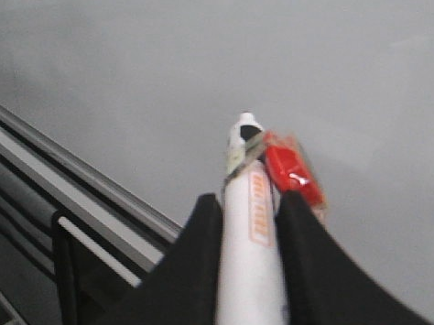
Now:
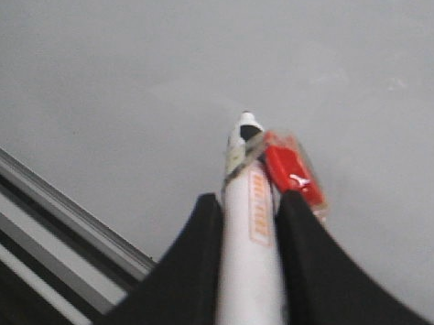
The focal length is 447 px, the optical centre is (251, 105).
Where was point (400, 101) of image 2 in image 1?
[418, 99]
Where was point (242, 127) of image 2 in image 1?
moved
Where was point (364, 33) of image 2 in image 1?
[377, 44]
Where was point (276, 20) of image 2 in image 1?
[302, 43]
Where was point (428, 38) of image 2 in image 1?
[432, 41]
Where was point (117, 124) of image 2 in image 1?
[191, 147]
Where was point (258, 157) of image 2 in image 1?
moved
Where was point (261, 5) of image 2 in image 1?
[289, 32]
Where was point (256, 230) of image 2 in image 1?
moved
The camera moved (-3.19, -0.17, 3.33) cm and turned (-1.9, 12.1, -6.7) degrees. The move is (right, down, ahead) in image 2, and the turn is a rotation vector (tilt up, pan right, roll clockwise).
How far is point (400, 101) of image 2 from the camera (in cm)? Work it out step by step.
Match in image 1: (418, 99)
Lens distortion: small
Corrected for the turn = (418, 99) rotated by (1.9, -12.1, 6.7) degrees = (318, 98)
Parallax in x = 318 − 400 = -82 px
Pixels from centre = 318 − 251 = 67 px
Depth = (focal length × move right − pixels from centre × move ahead) ÷ parallax = (447 × (-3.19) − 67 × 3.33) ÷ (-82) = (-1425.93 − 223.11) ÷ (-82) = -1649.04 ÷ (-82) = 20.1 cm
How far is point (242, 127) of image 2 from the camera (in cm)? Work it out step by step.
Match in image 1: it moved, so can't triangulate
Depth ≈ 16.1 cm
